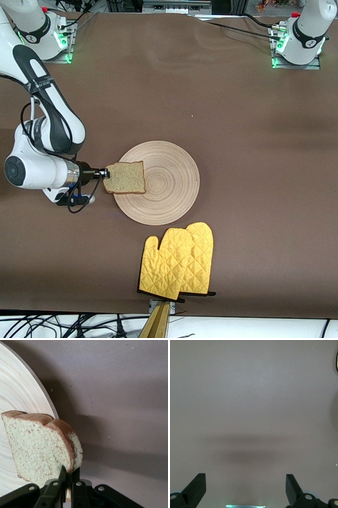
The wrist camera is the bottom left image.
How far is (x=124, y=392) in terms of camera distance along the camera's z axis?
16.0cm

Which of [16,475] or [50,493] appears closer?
[50,493]

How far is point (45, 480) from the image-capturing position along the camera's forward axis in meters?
0.176

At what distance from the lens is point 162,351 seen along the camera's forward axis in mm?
133

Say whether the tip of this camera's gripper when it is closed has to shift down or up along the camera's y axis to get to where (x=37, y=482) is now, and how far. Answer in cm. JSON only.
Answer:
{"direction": "down", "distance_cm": 2.1}

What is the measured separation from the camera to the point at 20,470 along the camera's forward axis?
207 mm

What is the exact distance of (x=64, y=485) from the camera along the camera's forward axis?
0.125m

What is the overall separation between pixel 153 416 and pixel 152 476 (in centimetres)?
8.4

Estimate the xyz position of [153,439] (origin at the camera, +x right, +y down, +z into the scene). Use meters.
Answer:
(0.085, 0.019, 0.166)

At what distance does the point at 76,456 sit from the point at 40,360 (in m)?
0.141

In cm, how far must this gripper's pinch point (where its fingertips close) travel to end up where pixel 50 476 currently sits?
2.7

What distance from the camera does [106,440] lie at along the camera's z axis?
191 mm

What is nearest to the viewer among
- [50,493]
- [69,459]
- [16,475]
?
[50,493]

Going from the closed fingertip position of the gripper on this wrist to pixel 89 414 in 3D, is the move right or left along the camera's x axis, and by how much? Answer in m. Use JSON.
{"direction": "right", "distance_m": 0.023}

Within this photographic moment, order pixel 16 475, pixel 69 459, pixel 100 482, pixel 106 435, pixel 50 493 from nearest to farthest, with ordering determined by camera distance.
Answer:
pixel 50 493
pixel 69 459
pixel 106 435
pixel 100 482
pixel 16 475

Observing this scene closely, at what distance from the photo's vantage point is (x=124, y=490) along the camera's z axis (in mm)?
210

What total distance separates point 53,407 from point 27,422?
3.6cm

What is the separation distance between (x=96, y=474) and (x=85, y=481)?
0.297ft

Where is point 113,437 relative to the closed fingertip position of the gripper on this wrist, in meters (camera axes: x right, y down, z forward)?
(0.056, -0.042, 0.023)

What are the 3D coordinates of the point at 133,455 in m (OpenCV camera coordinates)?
(0.067, 0.042, 0.184)

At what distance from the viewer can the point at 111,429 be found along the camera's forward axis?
0.183m

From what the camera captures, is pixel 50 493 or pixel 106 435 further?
pixel 106 435

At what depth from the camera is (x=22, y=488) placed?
10.7 cm

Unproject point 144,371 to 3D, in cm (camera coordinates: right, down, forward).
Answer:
(6.4, -5.6, 14.5)

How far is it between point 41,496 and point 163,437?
0.477ft

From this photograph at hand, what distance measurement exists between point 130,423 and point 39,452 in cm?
11.8

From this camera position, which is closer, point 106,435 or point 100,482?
point 106,435
